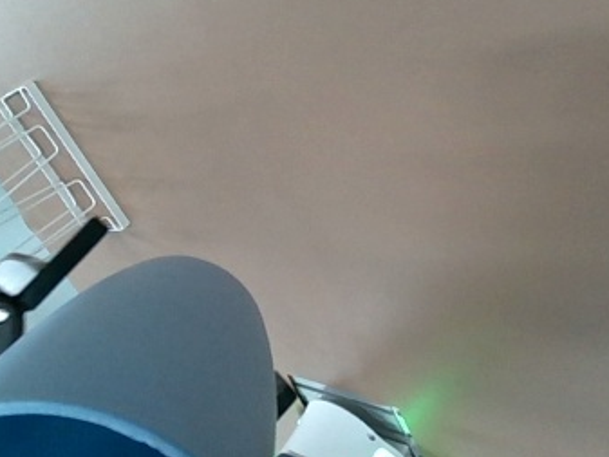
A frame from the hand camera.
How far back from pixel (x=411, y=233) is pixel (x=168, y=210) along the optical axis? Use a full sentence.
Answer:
How much farther pixel (x=168, y=210) is than pixel (x=411, y=233) from the camera: 27.5 cm.
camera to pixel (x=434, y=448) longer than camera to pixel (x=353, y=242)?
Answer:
Yes.
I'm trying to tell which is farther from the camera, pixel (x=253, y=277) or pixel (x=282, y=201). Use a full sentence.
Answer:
Of the pair pixel (x=253, y=277) and pixel (x=282, y=201), the one farther out is pixel (x=253, y=277).
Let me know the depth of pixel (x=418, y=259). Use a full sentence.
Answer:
The distance between the lens and pixel (x=418, y=259) is 61.4 cm.
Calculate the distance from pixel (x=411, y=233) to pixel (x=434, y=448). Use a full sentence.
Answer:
Measured point to point, pixel (x=411, y=233) and pixel (x=434, y=448) are 33.2 cm apart.
